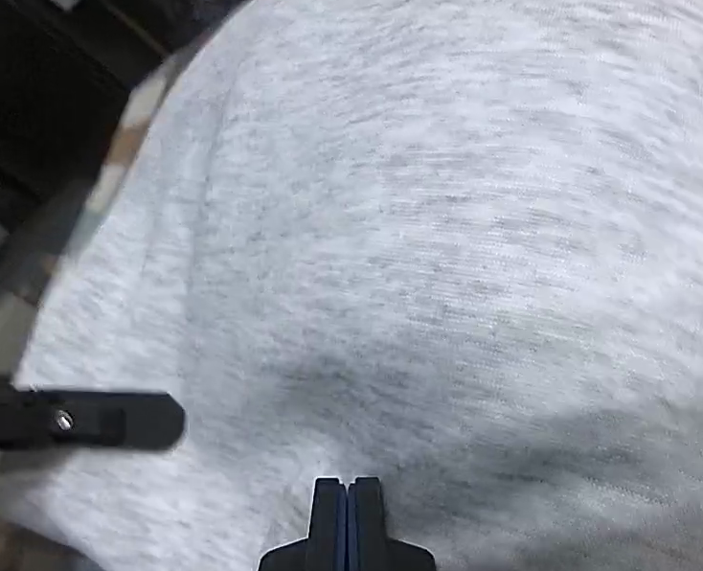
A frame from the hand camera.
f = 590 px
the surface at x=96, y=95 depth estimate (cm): 178.0
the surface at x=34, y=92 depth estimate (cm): 179.4
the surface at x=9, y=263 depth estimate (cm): 223.7
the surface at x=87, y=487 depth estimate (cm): 16.6
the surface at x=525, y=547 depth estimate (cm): 10.5
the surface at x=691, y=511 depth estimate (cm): 9.0
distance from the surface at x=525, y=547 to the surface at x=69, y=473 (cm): 13.8
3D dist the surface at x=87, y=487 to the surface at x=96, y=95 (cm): 191.4
